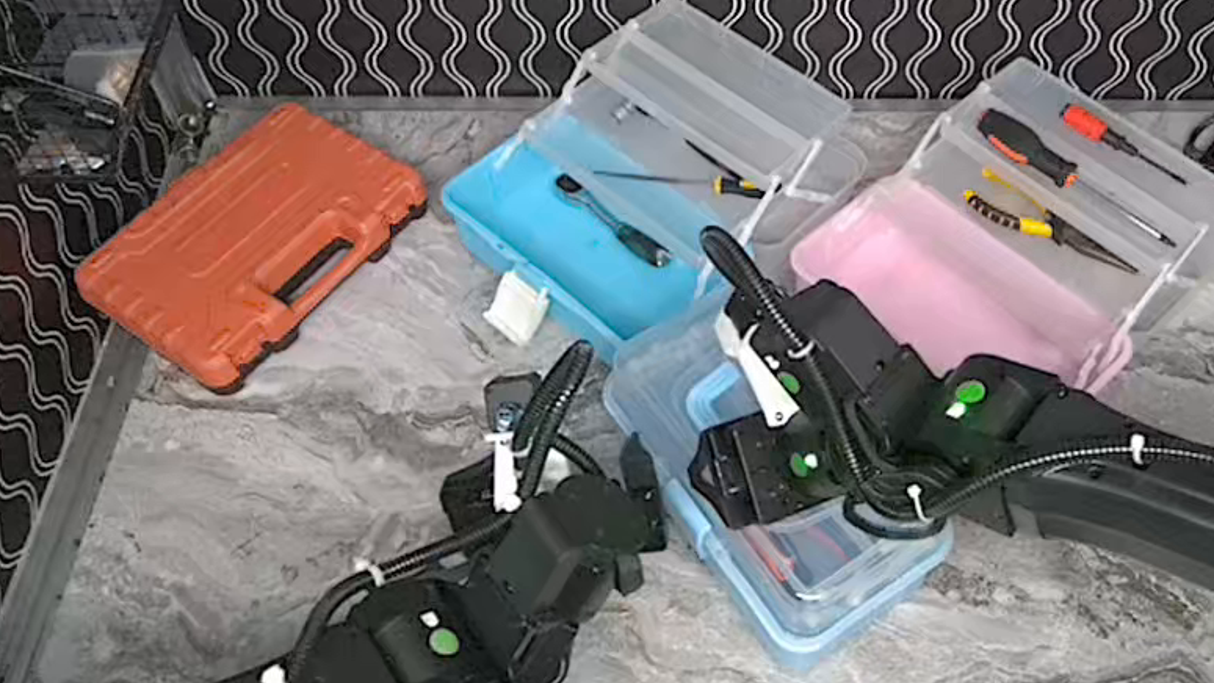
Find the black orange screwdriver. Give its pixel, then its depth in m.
(1020, 143), 1.023 m
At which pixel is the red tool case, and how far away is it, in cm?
(210, 276), 102.7 cm
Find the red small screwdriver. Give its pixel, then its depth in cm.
(1091, 124), 104.7 cm
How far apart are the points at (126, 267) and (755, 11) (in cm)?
63.5
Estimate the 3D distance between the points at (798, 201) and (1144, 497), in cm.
54.9
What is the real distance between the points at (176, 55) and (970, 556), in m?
0.901
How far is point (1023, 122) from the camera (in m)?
1.031
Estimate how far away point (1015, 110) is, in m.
1.050
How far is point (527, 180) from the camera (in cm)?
112.0
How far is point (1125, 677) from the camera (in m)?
0.866
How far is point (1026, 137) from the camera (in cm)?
102.5
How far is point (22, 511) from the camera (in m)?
0.968
